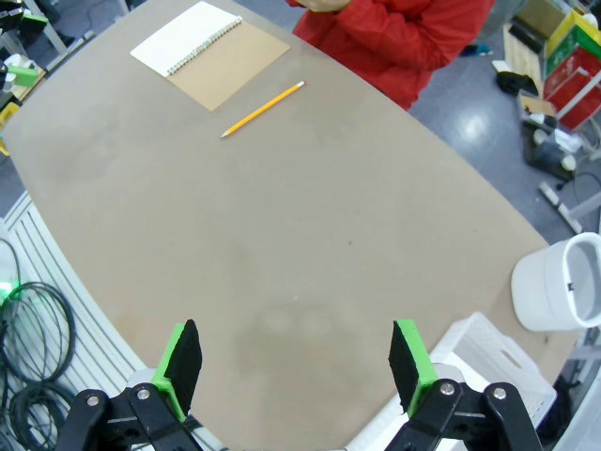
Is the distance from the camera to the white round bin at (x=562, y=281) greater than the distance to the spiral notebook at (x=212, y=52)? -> no
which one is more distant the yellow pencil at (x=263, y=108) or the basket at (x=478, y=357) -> Looks like the yellow pencil.
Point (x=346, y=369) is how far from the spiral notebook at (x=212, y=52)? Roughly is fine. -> Approximately 616mm.
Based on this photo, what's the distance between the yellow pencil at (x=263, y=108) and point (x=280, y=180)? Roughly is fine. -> I'd say 138mm.
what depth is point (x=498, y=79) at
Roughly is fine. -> Depth: 1659mm.
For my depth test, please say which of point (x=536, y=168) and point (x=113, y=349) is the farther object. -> Point (x=536, y=168), by depth.
